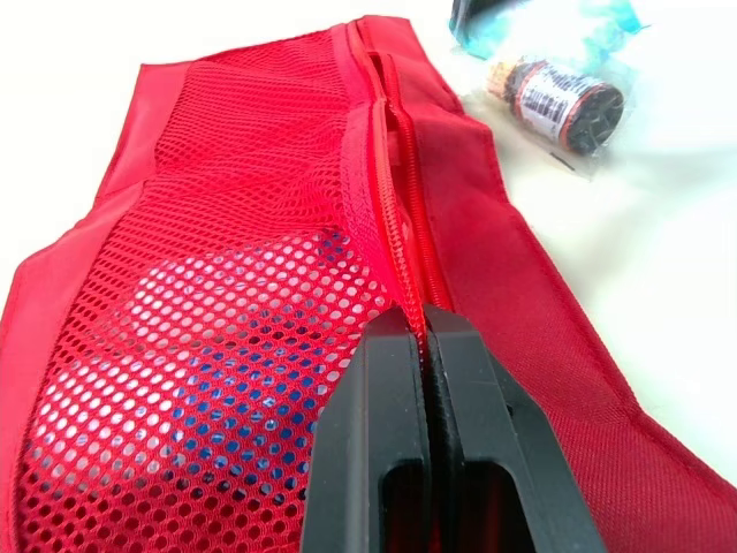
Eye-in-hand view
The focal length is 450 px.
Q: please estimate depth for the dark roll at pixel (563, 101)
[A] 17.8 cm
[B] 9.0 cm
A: [A]
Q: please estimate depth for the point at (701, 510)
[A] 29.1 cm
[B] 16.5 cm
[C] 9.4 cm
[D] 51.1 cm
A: [C]
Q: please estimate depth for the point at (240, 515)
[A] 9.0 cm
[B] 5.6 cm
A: [A]
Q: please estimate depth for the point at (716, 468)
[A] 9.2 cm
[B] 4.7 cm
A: [A]
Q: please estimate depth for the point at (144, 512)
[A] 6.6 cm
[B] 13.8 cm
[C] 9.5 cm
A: [C]
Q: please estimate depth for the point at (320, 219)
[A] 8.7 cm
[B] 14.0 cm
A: [B]
